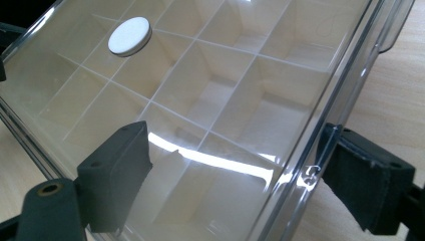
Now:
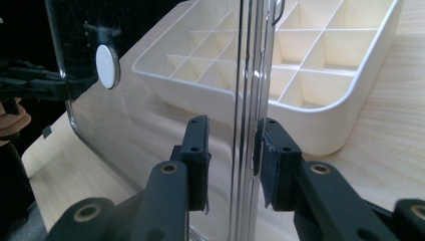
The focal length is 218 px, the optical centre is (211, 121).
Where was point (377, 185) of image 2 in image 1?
out of view
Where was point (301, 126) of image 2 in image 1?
out of view
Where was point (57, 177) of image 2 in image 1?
out of view
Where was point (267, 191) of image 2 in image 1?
on the gripper
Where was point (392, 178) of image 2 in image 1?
out of view
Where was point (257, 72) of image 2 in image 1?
moved
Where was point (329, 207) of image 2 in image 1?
on the gripper
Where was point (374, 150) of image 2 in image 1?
out of view
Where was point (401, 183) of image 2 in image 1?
out of view
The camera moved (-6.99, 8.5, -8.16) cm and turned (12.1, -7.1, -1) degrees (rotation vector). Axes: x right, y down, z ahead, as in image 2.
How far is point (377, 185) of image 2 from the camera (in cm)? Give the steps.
Same point in image 1: out of view, so can't triangulate
Estimated depth ~ 16.9 cm
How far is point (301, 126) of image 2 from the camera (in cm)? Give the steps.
Same point in image 1: out of view, so can't triangulate
Estimated depth ~ 16.8 cm
